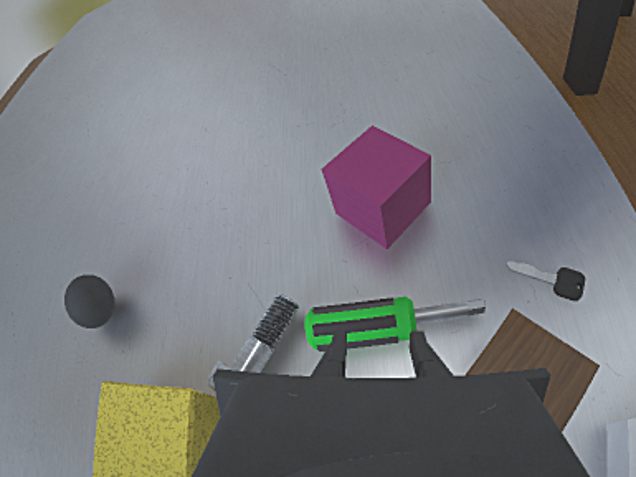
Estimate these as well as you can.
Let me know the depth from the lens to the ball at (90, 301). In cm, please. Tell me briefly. Somewhere near 23.0 centimetres.
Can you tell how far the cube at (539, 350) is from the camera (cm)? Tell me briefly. 13.7 centimetres or so.
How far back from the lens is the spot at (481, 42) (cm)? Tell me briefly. Roughly 33.7 centimetres from the viewpoint.
